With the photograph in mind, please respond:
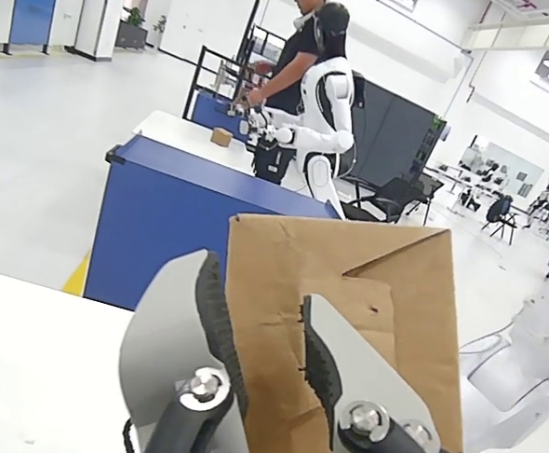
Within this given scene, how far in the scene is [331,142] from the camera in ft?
8.00

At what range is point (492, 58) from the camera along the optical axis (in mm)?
7104

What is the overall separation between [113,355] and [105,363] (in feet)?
0.08

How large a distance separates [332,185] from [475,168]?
563.0 cm

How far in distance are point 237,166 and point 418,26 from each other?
6.42 metres

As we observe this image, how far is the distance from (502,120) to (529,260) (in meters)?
2.49

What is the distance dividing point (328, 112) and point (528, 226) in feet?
18.73

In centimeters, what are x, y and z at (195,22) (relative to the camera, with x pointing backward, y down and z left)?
(-773.1, -319.5, 123.2)

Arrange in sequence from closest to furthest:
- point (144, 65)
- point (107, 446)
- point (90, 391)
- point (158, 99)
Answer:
point (107, 446) → point (90, 391) → point (158, 99) → point (144, 65)

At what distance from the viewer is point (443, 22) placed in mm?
7506

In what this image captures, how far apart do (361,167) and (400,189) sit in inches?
29.23

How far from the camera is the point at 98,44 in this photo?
6769 millimetres

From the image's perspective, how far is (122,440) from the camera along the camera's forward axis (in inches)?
19.52

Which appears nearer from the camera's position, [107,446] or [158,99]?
[107,446]

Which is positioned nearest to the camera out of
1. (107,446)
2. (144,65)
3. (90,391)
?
(107,446)

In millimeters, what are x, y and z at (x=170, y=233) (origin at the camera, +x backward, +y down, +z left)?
(-1152, 19, 258)

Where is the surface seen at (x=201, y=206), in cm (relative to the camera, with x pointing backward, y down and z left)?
(-113.5, -4.7, 17.8)

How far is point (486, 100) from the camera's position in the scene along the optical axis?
719.8 cm

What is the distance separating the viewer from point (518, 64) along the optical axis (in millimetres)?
7025

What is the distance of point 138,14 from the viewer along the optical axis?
299.18 inches

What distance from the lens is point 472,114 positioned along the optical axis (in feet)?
23.85

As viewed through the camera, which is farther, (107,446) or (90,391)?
(90,391)
